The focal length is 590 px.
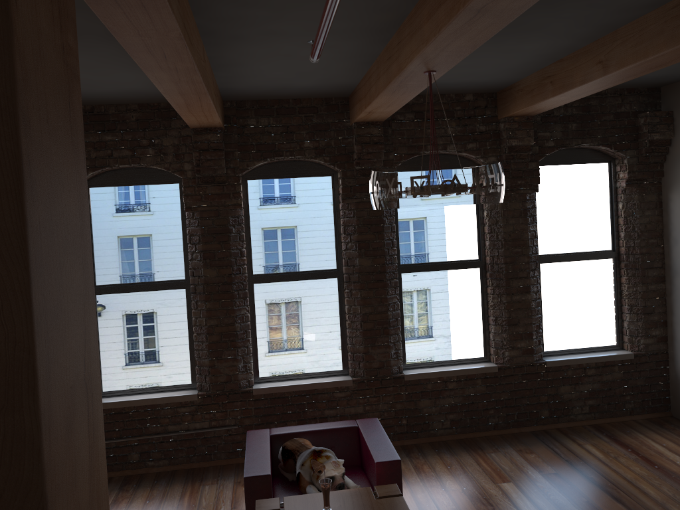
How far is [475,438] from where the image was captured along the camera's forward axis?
19.0 ft

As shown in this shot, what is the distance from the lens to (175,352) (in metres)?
5.63

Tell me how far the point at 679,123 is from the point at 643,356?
2378mm

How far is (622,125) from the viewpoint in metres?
5.94

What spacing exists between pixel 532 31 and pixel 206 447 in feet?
14.8

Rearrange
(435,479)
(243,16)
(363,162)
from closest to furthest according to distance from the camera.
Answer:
(243,16) < (435,479) < (363,162)

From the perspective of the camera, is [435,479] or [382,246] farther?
[382,246]

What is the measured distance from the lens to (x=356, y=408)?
5692mm

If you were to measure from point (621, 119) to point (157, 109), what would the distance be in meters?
4.54

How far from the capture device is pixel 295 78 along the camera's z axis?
15.4 feet

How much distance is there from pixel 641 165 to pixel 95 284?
5.50m

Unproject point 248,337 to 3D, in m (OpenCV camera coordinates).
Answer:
(-0.88, 1.04, 5.60)

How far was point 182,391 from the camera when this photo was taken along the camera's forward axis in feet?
18.3

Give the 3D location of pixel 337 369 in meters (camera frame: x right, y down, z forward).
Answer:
(-0.02, 1.41, 5.83)

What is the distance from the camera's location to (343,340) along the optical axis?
5820 millimetres

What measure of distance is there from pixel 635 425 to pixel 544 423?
2.92 ft

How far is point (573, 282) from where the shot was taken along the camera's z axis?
20.1 feet

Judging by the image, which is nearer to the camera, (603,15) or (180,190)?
(603,15)

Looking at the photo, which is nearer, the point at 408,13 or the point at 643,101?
the point at 408,13

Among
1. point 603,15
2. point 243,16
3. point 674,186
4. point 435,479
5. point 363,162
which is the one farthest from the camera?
point 674,186

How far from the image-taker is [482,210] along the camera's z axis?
5.98 meters

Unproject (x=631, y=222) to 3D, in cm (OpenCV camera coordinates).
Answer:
(301, -5, 606)

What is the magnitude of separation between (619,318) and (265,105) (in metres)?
4.26
